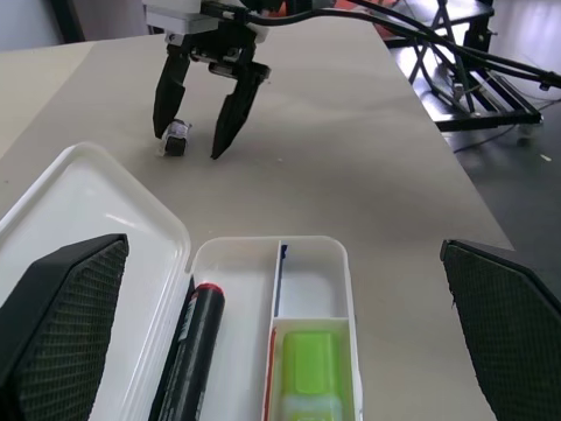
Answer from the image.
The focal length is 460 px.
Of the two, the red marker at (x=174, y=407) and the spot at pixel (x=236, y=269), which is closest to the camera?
Going with the red marker at (x=174, y=407).

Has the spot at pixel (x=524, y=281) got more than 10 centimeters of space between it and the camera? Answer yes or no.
no

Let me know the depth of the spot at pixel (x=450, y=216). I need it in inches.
Roughly 11.6 inches.

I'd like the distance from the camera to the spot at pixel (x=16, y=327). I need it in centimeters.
It's roughly 6.1 centimeters from the lens.

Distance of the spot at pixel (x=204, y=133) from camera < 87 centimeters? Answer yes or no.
yes

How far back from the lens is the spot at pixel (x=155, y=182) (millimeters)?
It's roughly 350 millimeters from the lens.

